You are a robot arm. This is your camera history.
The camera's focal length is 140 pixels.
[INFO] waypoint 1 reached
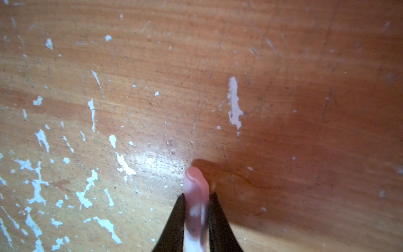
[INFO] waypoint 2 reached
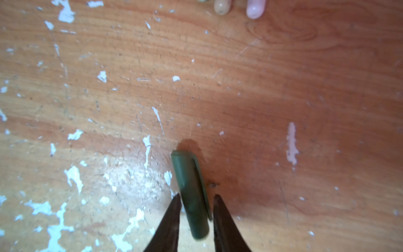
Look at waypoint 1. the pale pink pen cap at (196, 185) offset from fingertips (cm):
right by 0, up by 1 and forward by 0
